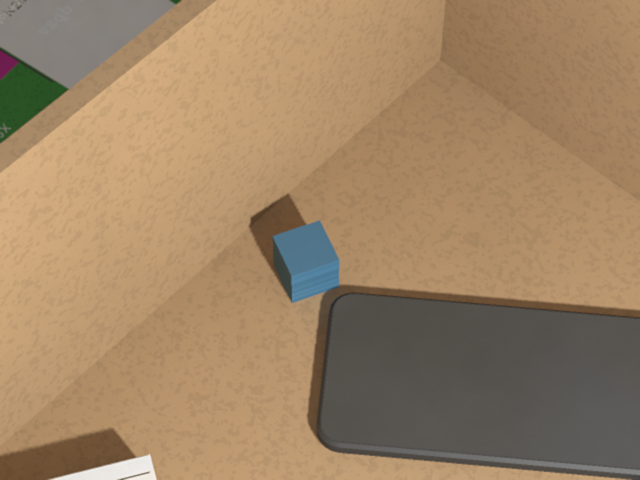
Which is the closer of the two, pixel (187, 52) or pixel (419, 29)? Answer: Going with pixel (187, 52).
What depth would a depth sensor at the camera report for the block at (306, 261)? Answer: The camera is 0.820 m from the block at (306, 261).
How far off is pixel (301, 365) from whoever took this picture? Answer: 0.817 m or so.
